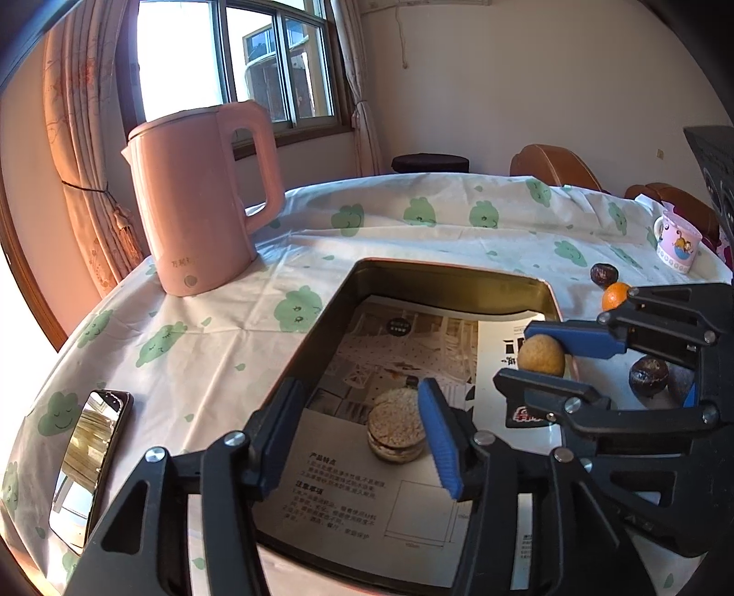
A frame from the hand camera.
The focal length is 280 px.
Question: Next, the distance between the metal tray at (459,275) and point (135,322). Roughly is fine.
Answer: 0.35 metres

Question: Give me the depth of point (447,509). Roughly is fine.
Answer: 0.11 metres

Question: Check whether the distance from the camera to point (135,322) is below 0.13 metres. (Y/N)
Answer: N

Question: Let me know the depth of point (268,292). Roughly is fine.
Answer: 0.27 metres

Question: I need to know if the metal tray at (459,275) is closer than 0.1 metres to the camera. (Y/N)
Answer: N

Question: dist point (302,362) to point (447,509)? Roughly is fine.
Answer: 0.11 metres

